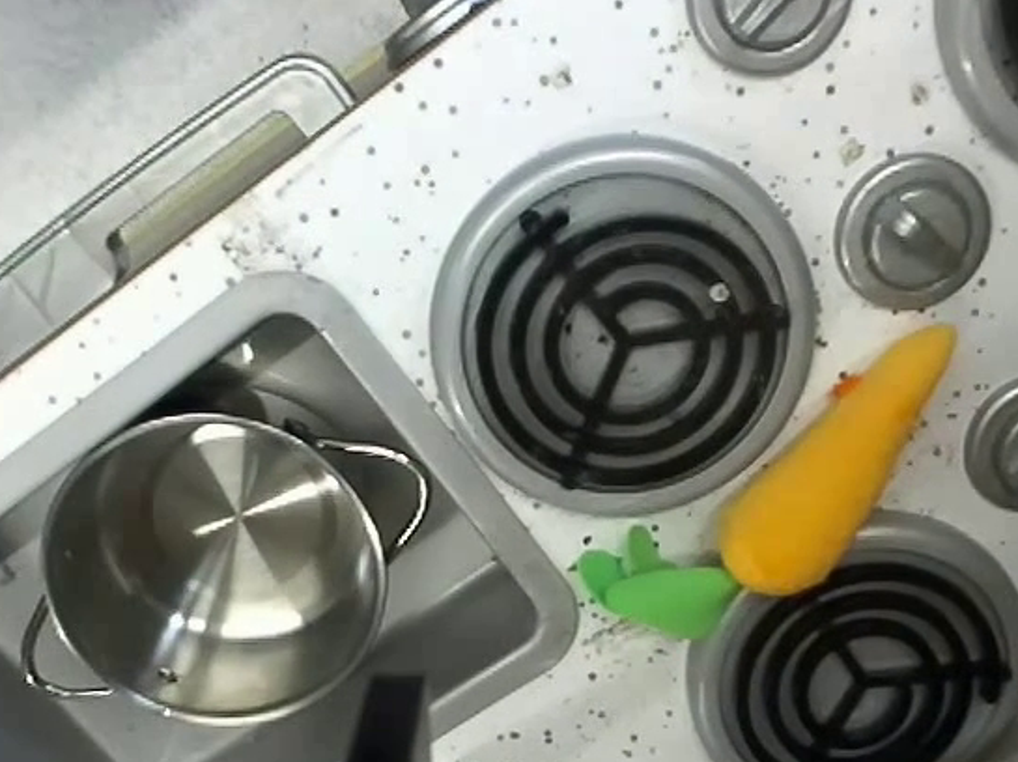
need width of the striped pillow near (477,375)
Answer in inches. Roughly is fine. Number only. No striped pillow in view.
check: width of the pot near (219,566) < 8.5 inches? Yes.
